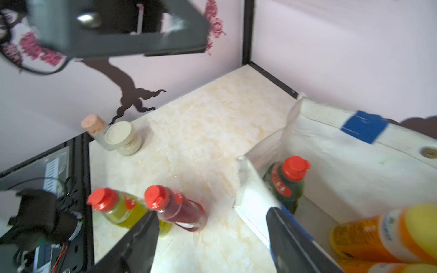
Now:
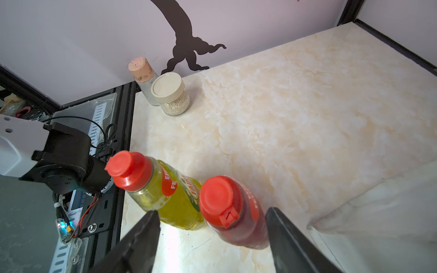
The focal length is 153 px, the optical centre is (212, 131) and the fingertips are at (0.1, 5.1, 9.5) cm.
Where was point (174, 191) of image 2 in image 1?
[134, 206]
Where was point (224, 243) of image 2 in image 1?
[182, 238]
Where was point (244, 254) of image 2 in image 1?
[196, 241]
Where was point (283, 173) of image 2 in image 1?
[216, 177]
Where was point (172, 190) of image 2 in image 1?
[132, 205]
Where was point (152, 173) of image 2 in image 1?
[118, 197]
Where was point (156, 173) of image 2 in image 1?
[121, 198]
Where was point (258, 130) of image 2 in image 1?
[196, 151]
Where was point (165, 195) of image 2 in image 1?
[128, 209]
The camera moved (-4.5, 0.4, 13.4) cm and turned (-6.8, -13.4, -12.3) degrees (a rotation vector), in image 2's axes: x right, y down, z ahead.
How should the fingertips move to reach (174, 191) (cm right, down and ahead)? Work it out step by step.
Match in image 1: (134, 206)
Lens distortion: small, but non-square pixels can throw off triangulation
Estimated depth ≈ 15.3 cm
Right of the camera ≈ -3.8 cm
Down from the camera ≈ 5.6 cm
Offset = (right, down, depth) - fingertips = (-3.8, 5.6, 15.3) - (0.1, 5.1, 9.5) = (-3.9, 0.5, 5.8) cm
Would closing now pinch that exact spot? no
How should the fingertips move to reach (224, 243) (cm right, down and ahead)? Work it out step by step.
Match in image 1: (182, 238)
Lens distortion: small
Corrected for the turn = (182, 238) rotated by (6.8, 13.4, 12.3) degrees = (201, 206)
Disparity in y = 206 - 243 = -37 px
Pixels from centre = 206 - 131 = 75 px
Depth = (focal length × move down - pixels from centre × move ahead) / disparity = (153 × 0.4 - 75 × 13.4) / (-37) = (61.2 - 1005) / (-37) = -943.8 / (-37) = 25.5 cm
Right of the camera ≈ 2.0 cm
Down from the camera ≈ 17.5 cm
Offset = (right, down, depth) - fingertips = (2.0, 17.5, 25.5) - (0.1, 5.1, 9.5) = (1.9, 12.4, 16.0) cm
Would closing now pinch that exact spot? no
